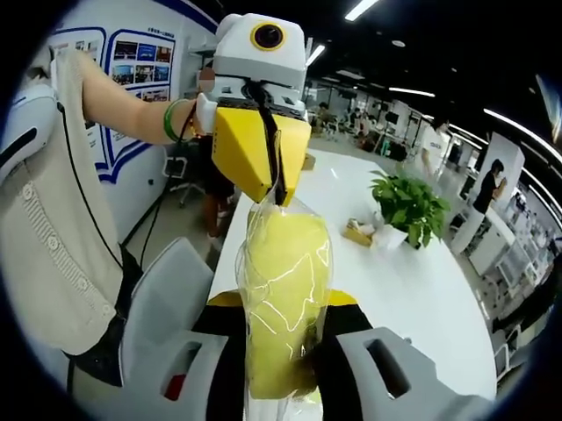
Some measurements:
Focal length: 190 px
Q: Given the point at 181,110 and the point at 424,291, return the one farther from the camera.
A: the point at 424,291
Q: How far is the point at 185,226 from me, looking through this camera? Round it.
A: 1.72 meters
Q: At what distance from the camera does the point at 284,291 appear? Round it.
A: 0.07 meters
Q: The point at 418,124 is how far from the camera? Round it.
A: 4.31 meters
